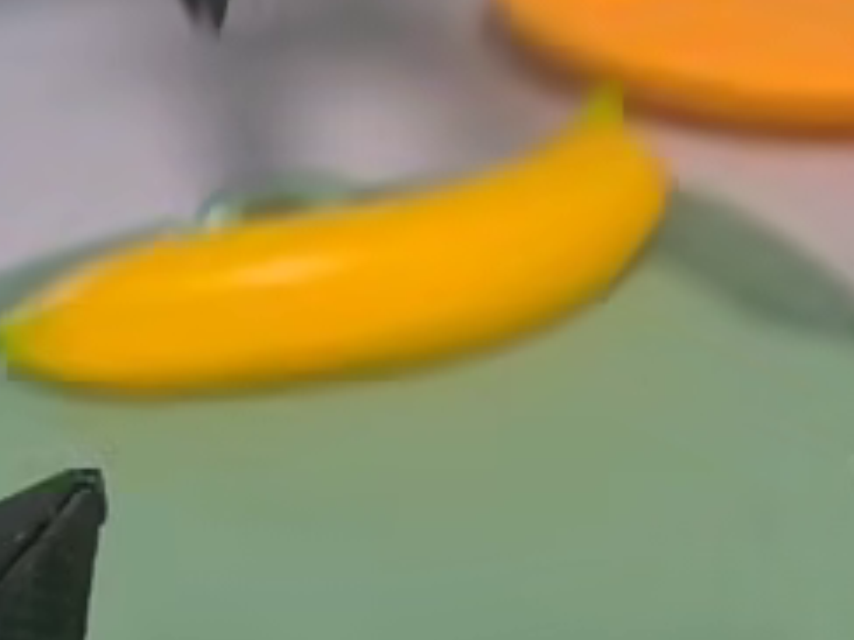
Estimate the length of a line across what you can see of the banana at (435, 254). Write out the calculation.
Physical span: about 13.3 cm
Edge pixels: (53, 380), (661, 181)
Apparent span = sqrt((661 - 53)^2 + (380 - 181)^2) = 640 px
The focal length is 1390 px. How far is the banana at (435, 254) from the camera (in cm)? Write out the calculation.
Depth = focal length * physical span / apparent span = 1390 * 13.3 / 640 = 28.9 cm
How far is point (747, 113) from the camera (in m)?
0.34
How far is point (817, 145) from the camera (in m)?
0.34
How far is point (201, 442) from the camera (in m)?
0.25
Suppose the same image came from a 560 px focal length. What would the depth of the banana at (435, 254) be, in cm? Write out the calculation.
Depth = focal length * physical span / apparent span = 560 * 13.3 / 640 = 11.6 cm
